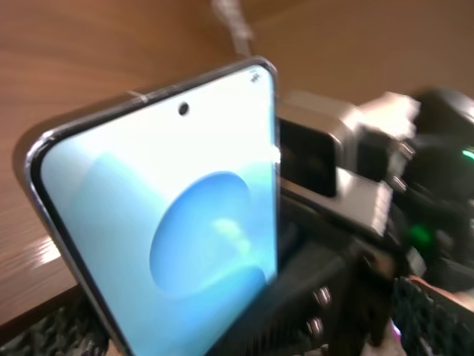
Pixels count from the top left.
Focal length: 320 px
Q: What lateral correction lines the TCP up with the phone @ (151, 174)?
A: left 2.5 centimeters
